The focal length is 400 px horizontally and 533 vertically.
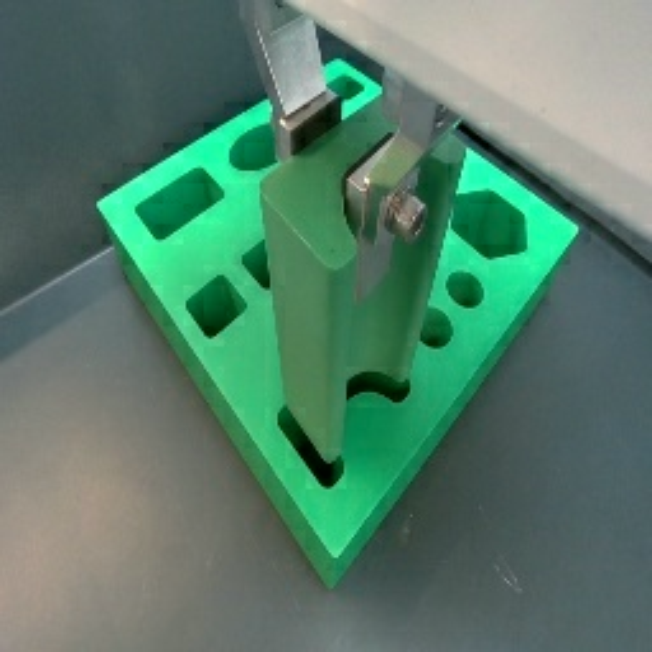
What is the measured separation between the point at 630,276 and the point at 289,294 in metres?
0.311

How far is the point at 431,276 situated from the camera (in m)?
0.163

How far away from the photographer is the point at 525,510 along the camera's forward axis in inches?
8.88

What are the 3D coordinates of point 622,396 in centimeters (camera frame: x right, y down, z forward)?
(20.2, 3.5, 26.1)

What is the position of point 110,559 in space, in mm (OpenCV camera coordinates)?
(-110, 93, 209)

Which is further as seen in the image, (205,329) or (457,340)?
(205,329)

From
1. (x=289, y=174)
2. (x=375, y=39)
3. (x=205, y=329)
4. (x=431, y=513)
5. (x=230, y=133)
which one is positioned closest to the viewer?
(x=375, y=39)

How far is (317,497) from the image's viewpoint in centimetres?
17.7

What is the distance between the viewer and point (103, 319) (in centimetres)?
28.0

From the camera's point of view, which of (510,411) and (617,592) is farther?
(510,411)

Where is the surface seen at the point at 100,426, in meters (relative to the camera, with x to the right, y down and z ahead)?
(-0.134, 0.047, 0.243)

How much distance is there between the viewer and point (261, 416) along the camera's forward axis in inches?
7.65

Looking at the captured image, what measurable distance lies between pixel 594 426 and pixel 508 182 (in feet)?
0.443

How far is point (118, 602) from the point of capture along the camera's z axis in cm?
20.0

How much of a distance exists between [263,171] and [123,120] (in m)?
0.110

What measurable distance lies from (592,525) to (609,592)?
0.025 meters

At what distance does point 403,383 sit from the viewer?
206 mm

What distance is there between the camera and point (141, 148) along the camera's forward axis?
1.000ft

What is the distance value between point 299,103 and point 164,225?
18.7 cm

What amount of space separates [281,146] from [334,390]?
69 millimetres

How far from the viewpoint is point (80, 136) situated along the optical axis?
10.88 inches

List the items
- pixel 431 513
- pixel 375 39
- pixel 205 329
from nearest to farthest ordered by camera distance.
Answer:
pixel 375 39 → pixel 431 513 → pixel 205 329

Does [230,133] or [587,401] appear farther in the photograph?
[230,133]
